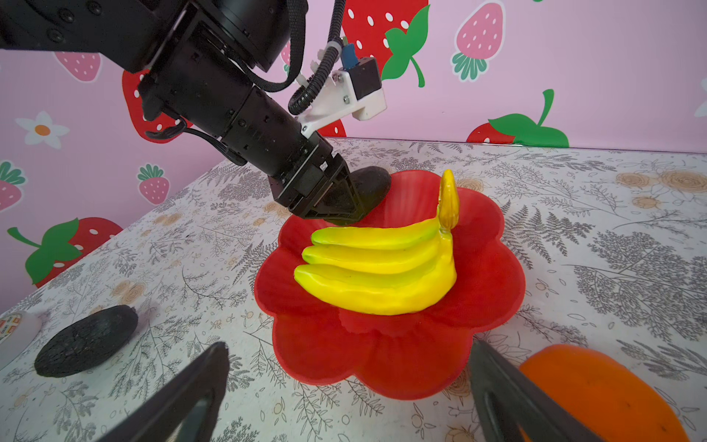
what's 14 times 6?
84

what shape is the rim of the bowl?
It's scalloped, like the petals of a flower.

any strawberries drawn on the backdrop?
Yes, there are several strawberries printed on it.

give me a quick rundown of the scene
A black robot arm reaches over a red bowl holding a bunch of yellow bananas, with a dark oval item by its gripper. Another dark oval item lies on the left and a rounded orange item is at the lower right. The table has a leafy print and the pink backdrop is covered in strawberries.

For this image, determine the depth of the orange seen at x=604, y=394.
approx. 12.3 cm

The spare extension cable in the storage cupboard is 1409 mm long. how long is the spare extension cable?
1409 mm

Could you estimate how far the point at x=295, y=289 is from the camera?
approx. 27.0 cm

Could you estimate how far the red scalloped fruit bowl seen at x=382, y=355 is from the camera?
approx. 19.8 cm

